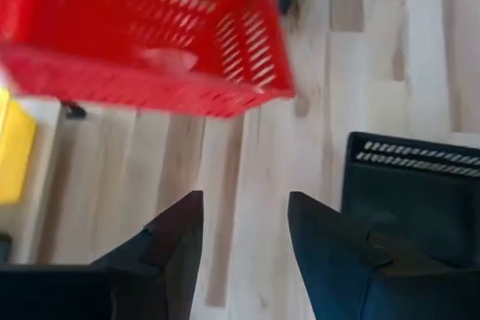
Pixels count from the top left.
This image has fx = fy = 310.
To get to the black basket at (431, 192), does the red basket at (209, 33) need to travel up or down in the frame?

down

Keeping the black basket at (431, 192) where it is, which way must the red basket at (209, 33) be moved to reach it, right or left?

right

